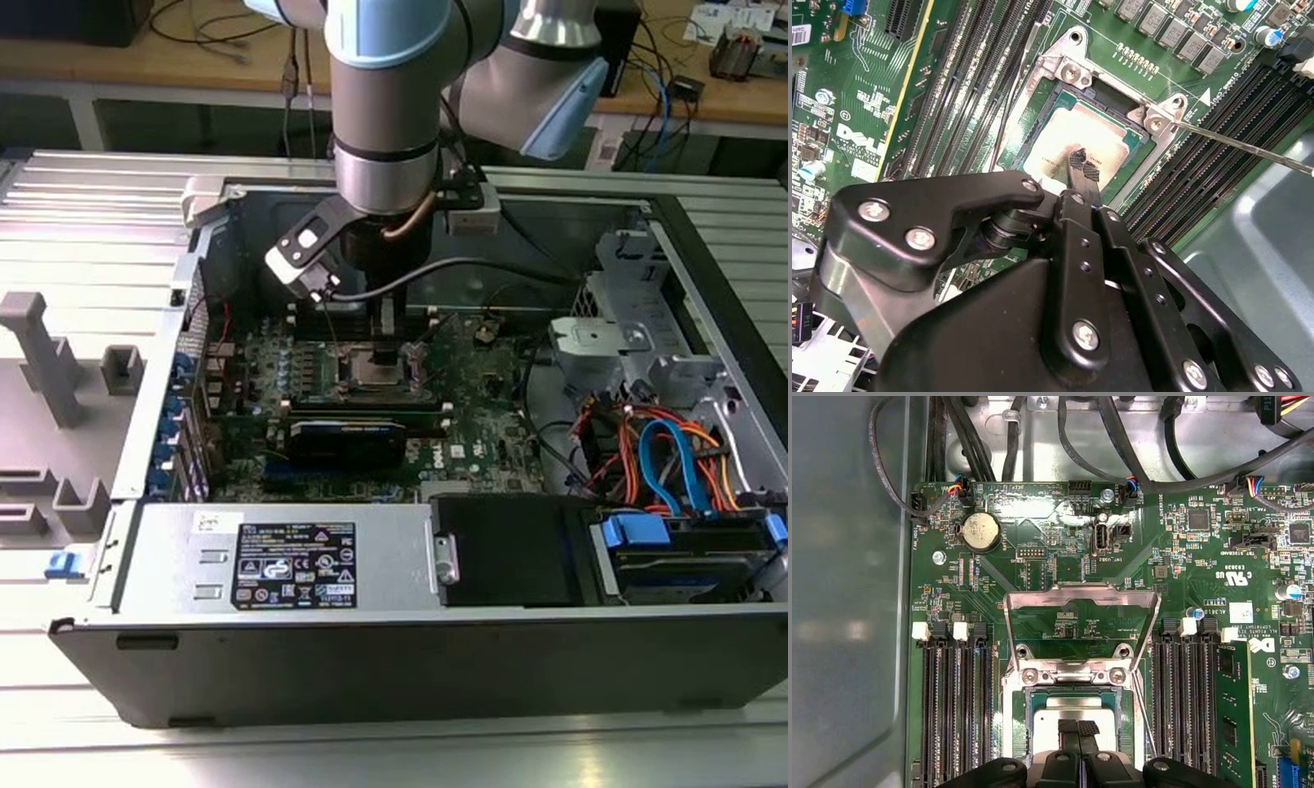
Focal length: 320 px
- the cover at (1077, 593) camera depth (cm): 12
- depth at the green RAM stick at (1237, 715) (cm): 15
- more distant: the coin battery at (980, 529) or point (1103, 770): coin battery at (980, 529)
